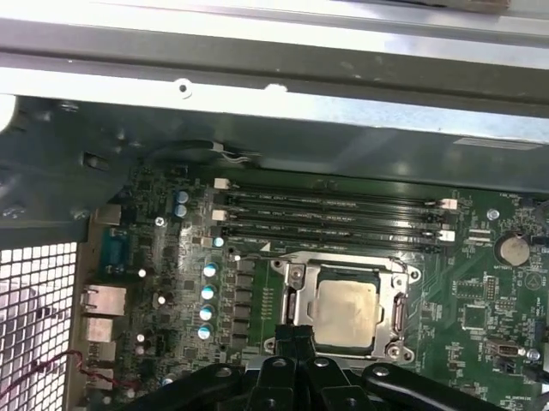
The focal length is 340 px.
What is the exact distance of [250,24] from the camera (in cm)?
25.9

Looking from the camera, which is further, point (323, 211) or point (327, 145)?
point (323, 211)

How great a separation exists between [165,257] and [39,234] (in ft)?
0.272

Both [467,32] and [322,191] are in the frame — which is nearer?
[322,191]

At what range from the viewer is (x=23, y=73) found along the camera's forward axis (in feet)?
0.273

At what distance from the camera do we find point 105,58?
8.3cm

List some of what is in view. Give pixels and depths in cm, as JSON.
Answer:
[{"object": "cpu cover", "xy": [350, 273], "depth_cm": 22.8}]

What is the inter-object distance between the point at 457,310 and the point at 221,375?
0.633 ft

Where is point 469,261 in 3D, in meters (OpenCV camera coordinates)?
(0.137, 0.036, 0.234)

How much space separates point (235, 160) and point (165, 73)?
0.418 feet

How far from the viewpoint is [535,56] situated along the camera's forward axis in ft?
0.866

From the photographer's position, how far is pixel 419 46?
0.857ft

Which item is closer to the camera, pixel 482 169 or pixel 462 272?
pixel 482 169

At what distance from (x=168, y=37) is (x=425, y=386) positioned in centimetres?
11.9

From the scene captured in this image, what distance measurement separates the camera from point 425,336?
23.2 cm

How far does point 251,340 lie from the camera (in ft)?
0.753

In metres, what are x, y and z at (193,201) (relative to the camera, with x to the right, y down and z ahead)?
(-0.054, -0.005, 0.231)

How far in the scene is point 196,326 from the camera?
229 mm
